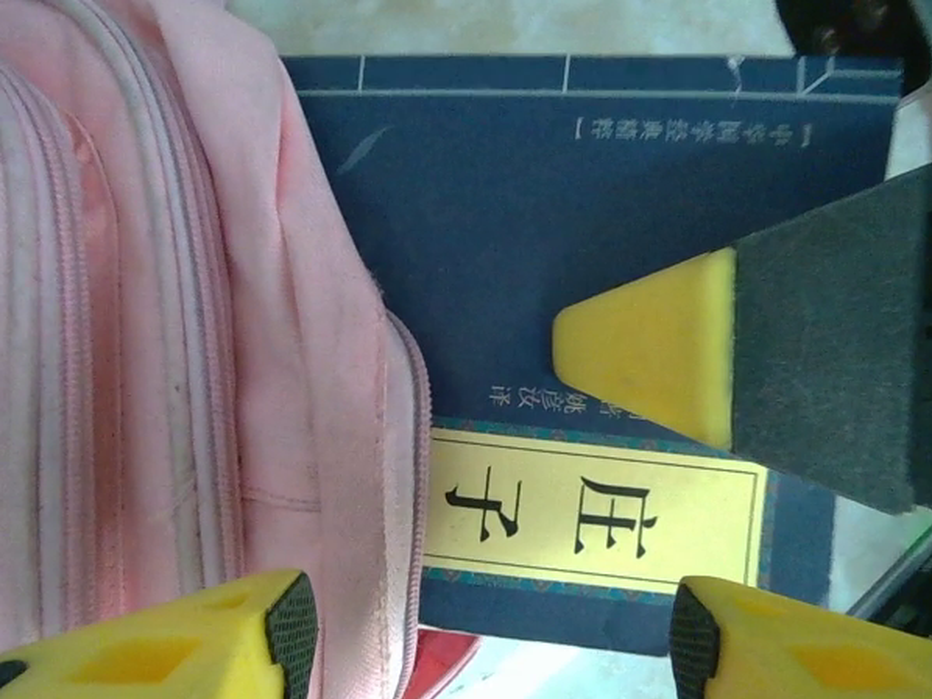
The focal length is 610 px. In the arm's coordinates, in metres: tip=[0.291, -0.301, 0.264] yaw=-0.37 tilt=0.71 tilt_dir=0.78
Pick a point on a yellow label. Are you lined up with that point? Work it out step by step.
Yellow label: pixel (577, 514)
Spot straight below the gripper: (432, 563)
Error right in the image: about 0.029 m
Error up in the image: about 0.011 m
Image right, in the arm's axes = (cos(yaw), sin(yaw)) = (cos(-0.37), sin(-0.37)) = (0.932, -0.362)
Image up, in the arm's axes = (-sin(yaw), cos(yaw)) = (0.362, 0.932)
Move = error right * image right + error up * image up = 0.029 * (0.932, -0.362) + 0.011 * (0.362, 0.932) = (0.031, 0.000) m
Goal = tip + move = (0.291, -0.301) + (0.031, 0.000) = (0.322, -0.301) m
Distance to move = sqrt(0.031^2 + 0.000^2) = 0.031 m
Lined up (within 0.02 m)? 0.031 >= 0.02, so no
